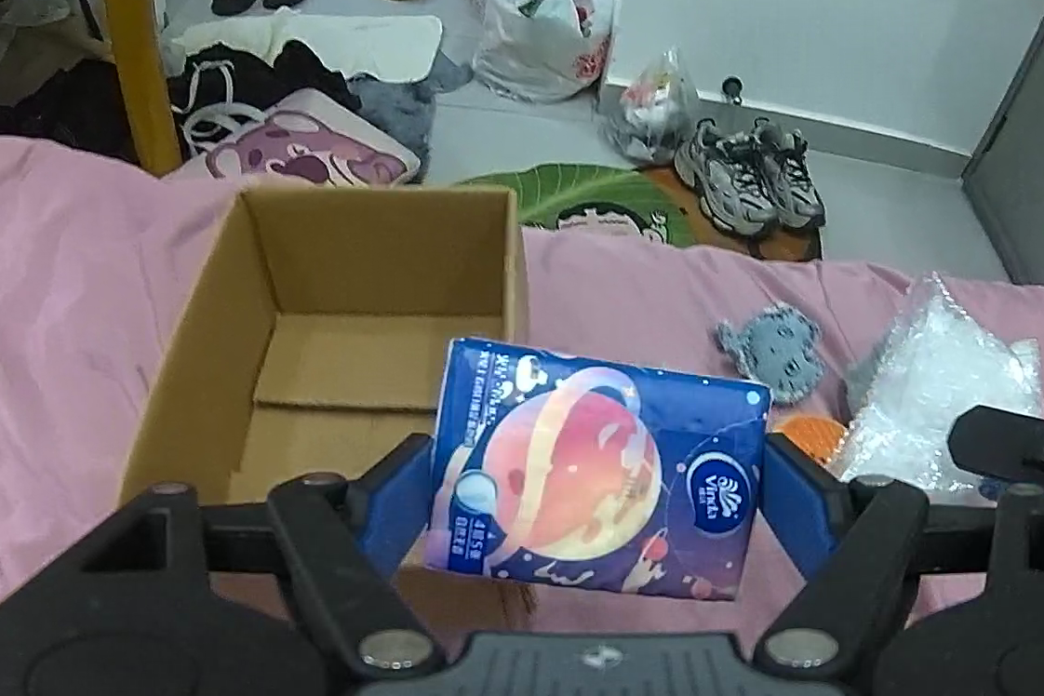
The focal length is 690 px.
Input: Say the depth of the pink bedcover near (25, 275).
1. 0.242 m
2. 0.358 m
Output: 2
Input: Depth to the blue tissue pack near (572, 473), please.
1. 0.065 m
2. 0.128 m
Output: 2
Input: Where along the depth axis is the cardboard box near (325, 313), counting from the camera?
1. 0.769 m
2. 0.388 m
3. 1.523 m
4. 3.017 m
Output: 2
